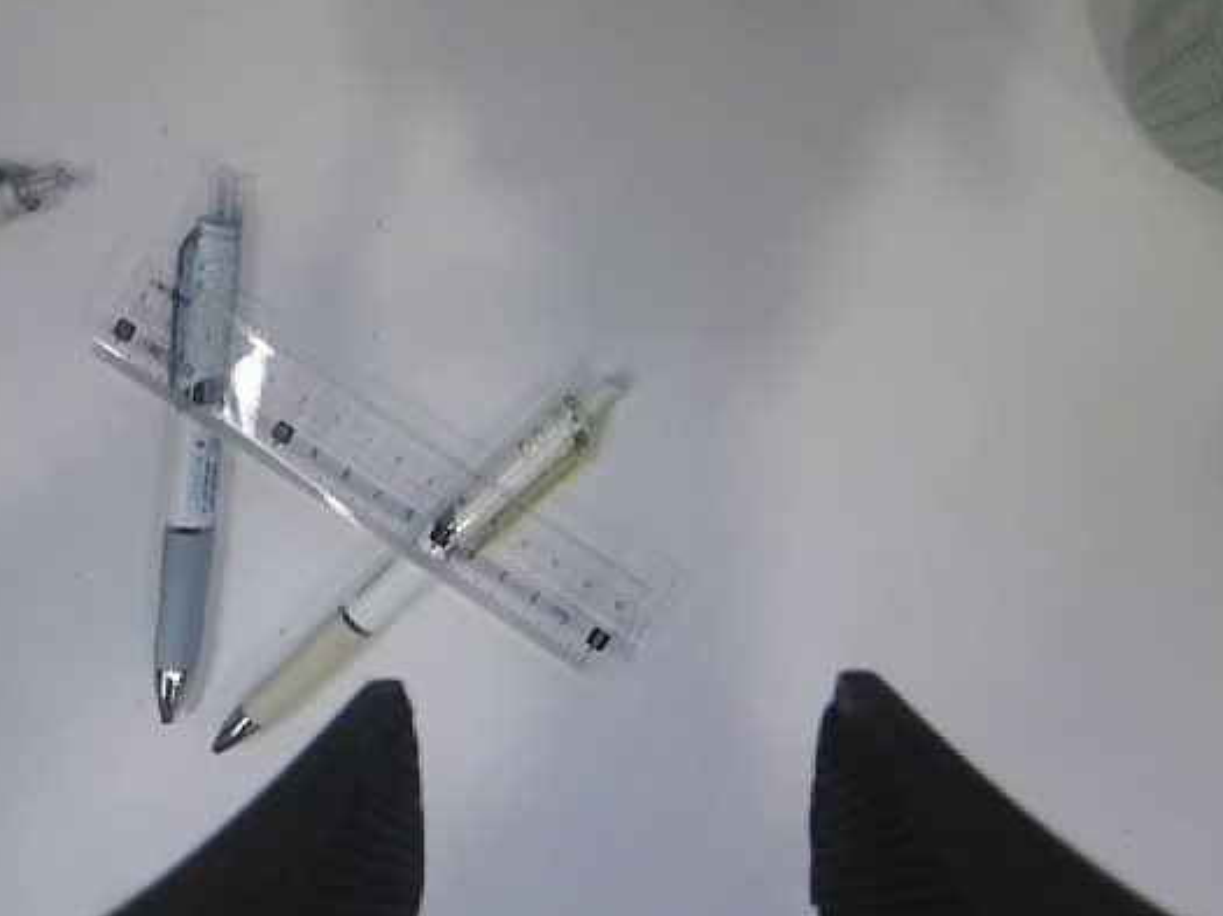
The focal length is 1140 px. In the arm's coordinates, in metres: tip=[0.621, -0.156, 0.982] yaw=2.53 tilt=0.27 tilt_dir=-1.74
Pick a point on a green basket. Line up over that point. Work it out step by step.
Green basket: pixel (1207, 103)
Where the gripper would land: (678, 439)
Error right in the image ≈ 0.105 m
Error up in the image ≈ 0.077 m
Image right, in the arm's axes = (cos(yaw), sin(yaw)) = (cos(2.53), sin(2.53)) = (-0.819, 0.574)
Image up, in the arm's axes = (-sin(yaw), cos(yaw)) = (-0.574, -0.819)
Move = error right × image right + error up × image up = 0.105 × (-0.819, 0.574) + 0.077 × (-0.574, -0.819) = (-0.130, -0.003) m
New position = tip + move = (0.621, -0.156) + (-0.130, -0.003) = (0.491, -0.159) m
Distance to move = √((-0.130)² + (-0.003)²) = 0.130 m
Lined up before the move (within 0.02 m)? 0.130 ≥ 0.02, so no
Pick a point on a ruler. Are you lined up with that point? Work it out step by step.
Ruler: pixel (373, 460)
Where the gripper would land: (678, 439)
Error right in the image ≈ -0.083 m
Error up in the image ≈ -0.007 m
Image right, in the arm's axes = (cos(yaw), sin(yaw)) = (cos(2.53), sin(2.53)) = (-0.819, 0.574)
Image up, in the arm's axes = (-sin(yaw), cos(yaw)) = (-0.574, -0.819)
Move = error right × image right + error up × image up = -0.083 × (-0.819, 0.574) + (-0.007) × (-0.574, -0.819) = (0.072, -0.042) m
New position = tip + move = (0.621, -0.156) + (0.072, -0.042) = (0.693, -0.198) m
Distance to move = √(0.072² + (-0.042)²) = 0.083 m
Lined up (within 0.02 m)? 0.083 ≥ 0.02, so no
